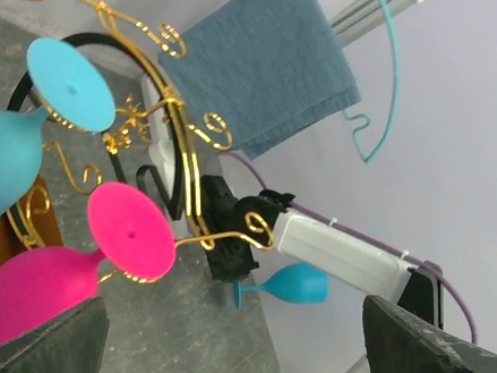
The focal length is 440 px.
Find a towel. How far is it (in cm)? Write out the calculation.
Position in the image: (263, 65)
Edge pixels: (224, 5), (294, 134)
Span in pixels = √((294 − 224)² + (134 − 5)²) = 147 px
True span ≈ 20.4 cm
Depth = focal length × true span / span in pixels = 440 × 20.4 / 147 = 61.1 cm
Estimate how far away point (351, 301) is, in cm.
89.9
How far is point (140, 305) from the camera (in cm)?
67.5
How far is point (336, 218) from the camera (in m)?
0.924
